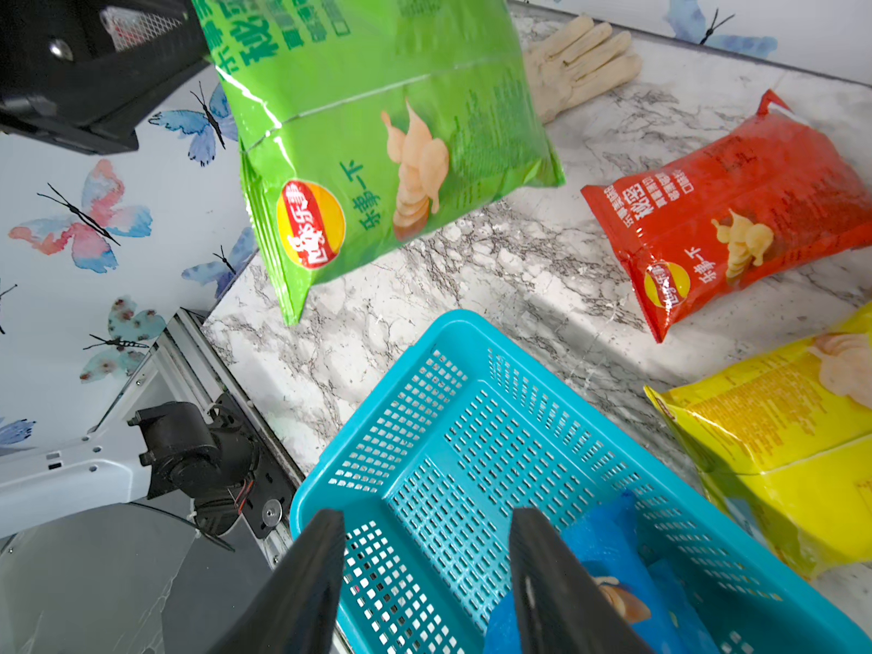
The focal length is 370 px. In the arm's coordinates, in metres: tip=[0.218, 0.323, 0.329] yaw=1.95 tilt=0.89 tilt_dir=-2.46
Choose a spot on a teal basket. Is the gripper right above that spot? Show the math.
Teal basket: pixel (470, 439)
Going straight down, the gripper lands at: (527, 493)
Gap right in the image ≈ -0.056 m
Gap up in the image ≈ 0.050 m
Image right, in the arm's axes = (cos(yaw), sin(yaw)) = (cos(1.95), sin(1.95)) = (-0.370, 0.929)
Image up, in the arm's axes = (-sin(yaw), cos(yaw)) = (-0.929, -0.370)
Move = gap right · image right + gap up · image up = -0.056 · (-0.370, 0.929) + 0.050 · (-0.929, -0.370) = (-0.026, -0.071) m
Goal = tip + move = (0.218, 0.323) + (-0.026, -0.071) = (0.192, 0.252) m
Length of the move = √((-0.026)² + (-0.071)²) = 0.076 m
Lined up (within 0.02 m)? 0.076 ≥ 0.02, so no
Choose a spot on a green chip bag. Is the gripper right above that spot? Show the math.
Green chip bag: pixel (390, 130)
Going straight down, the gripper lands at: (527, 493)
Gap right in the image ≈ -0.020 m
Gap up in the image ≈ 0.151 m
Image right, in the arm's axes = (cos(yaw), sin(yaw)) = (cos(1.95), sin(1.95)) = (-0.370, 0.929)
Image up, in the arm's axes = (-sin(yaw), cos(yaw)) = (-0.929, -0.370)
Move = gap right · image right + gap up · image up = -0.020 · (-0.370, 0.929) + 0.151 · (-0.929, -0.370) = (-0.133, -0.074) m
Goal = tip + move = (0.218, 0.323) + (-0.133, -0.074) = (0.085, 0.249) m
Length of the move = √((-0.133)² + (-0.074)²) = 0.152 m
Lined up (within 0.02 m)? 0.152 ≥ 0.02, so no
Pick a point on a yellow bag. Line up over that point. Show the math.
Yellow bag: pixel (808, 432)
Going straight down, the gripper lands at: (527, 493)
Gap right in the image ≈ 0.206 m
Gap up in the image ≈ 0.043 m
Image right, in the arm's axes = (cos(yaw), sin(yaw)) = (cos(1.95), sin(1.95)) = (-0.370, 0.929)
Image up, in the arm's axes = (-sin(yaw), cos(yaw)) = (-0.929, -0.370)
Move = gap right · image right + gap up · image up = 0.206 · (-0.370, 0.929) + 0.043 · (-0.929, -0.370) = (-0.116, 0.175) m
Goal = tip + move = (0.218, 0.323) + (-0.116, 0.175) = (0.102, 0.498) m
Length of the move = √((-0.116)² + 0.175²) = 0.210 m
Already lined up (within 0.02 m)? 0.210 ≥ 0.02, so no
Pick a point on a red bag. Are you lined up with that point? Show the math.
Red bag: pixel (761, 203)
Going straight down, the gripper lands at: (527, 493)
Gap right in the image ≈ 0.223 m
Gap up in the image ≈ 0.221 m
Image right, in the arm's axes = (cos(yaw), sin(yaw)) = (cos(1.95), sin(1.95)) = (-0.370, 0.929)
Image up, in the arm's axes = (-sin(yaw), cos(yaw)) = (-0.929, -0.370)
Move = gap right · image right + gap up · image up = 0.223 · (-0.370, 0.929) + 0.221 · (-0.929, -0.370) = (-0.288, 0.125) m
Goal = tip + move = (0.218, 0.323) + (-0.288, 0.125) = (-0.070, 0.448) m
Length of the move = √((-0.288)² + 0.125²) = 0.314 m
Lined up (within 0.02 m)? 0.314 ≥ 0.02, so no
